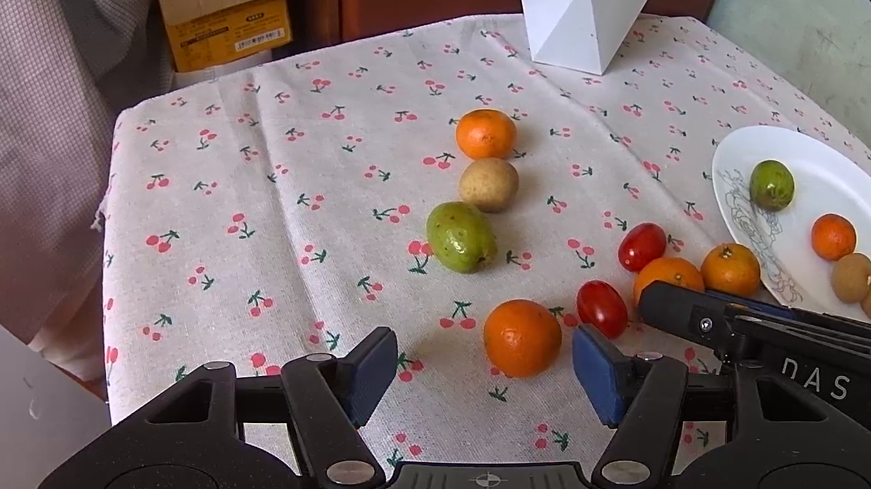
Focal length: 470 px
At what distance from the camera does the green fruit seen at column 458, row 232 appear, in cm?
19.2
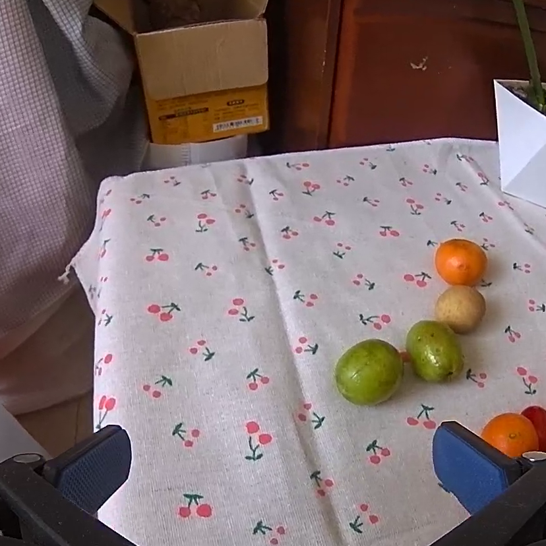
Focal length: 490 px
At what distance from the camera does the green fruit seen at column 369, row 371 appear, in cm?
22.0
